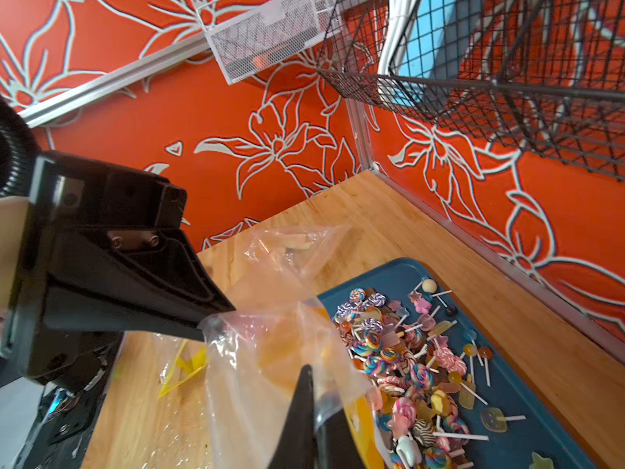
distance to the surface at (509, 164) minus distance to the candies located at (407, 365) (inches): 2.7
distance to the surface at (447, 246) minus distance to the surface at (520, 340) (inches): 5.9
distance to the surface at (203, 191) minus distance to the surface at (574, 453) (inches): 19.6
measured depth of the tray located at (538, 405) (inches): 10.9
the surface at (260, 63) depth value (inches): 20.6
